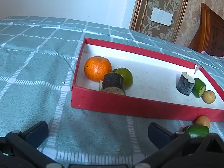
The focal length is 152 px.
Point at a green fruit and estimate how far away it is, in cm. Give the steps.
Location: (125, 76)
Opposite edges: (119, 67), (131, 85)
Span in pixels = sqrt((131 - 119)^2 + (85 - 67)^2) = 22 px
Actual span: about 3.2 cm
Distance = focal length * actual span / span in pixels = 152 * 3.2 / 22 = 22.1 cm
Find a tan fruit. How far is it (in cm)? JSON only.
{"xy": [208, 96], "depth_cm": 25.1}
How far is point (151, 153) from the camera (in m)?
0.149
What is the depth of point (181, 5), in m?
0.821
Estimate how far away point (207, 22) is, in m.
0.901
